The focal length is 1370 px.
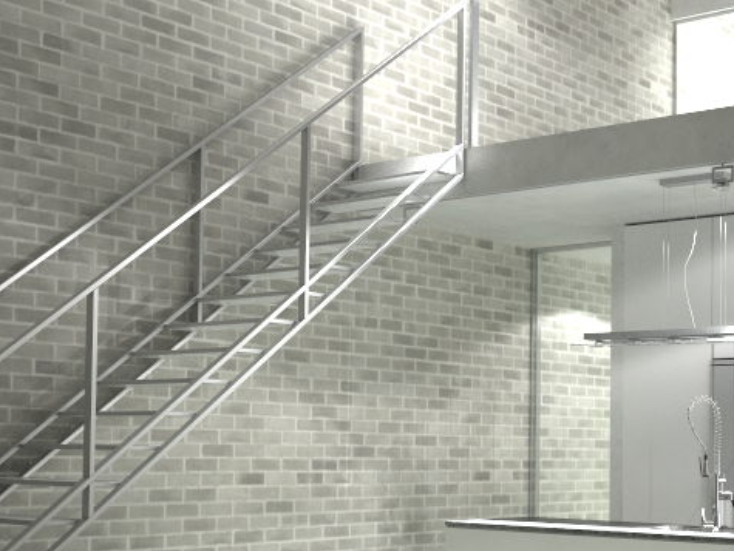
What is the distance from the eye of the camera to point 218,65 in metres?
8.41

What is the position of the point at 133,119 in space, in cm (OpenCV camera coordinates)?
(-132, -88, 786)

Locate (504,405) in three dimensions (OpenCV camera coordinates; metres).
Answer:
(1.06, 1.00, 10.48)

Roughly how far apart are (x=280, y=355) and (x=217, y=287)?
2.20ft

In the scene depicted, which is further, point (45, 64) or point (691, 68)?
point (691, 68)

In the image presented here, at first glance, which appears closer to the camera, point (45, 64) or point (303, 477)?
point (45, 64)

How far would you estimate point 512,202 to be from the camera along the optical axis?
29.2 ft

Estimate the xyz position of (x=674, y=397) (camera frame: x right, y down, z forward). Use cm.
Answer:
(208, 83, 923)

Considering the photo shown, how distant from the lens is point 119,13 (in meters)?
7.85

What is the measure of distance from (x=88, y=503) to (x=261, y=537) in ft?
7.49

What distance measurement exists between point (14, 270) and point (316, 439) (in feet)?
8.16

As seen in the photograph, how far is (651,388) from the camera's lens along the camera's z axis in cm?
935

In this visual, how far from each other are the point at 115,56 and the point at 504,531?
3.47 metres

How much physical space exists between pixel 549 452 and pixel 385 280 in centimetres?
217

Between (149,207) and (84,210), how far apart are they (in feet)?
1.53

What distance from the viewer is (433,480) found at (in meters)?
9.74

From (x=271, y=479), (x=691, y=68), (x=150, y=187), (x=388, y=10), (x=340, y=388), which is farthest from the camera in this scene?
(x=691, y=68)

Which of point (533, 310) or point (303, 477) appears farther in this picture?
point (533, 310)

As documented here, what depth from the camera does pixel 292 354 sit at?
8.72 meters

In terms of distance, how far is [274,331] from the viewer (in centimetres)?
861

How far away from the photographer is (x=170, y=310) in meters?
7.96

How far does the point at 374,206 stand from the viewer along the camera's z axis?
8.74 metres

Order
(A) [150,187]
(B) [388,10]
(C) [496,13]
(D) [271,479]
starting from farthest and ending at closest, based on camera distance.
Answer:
(C) [496,13]
(B) [388,10]
(D) [271,479]
(A) [150,187]
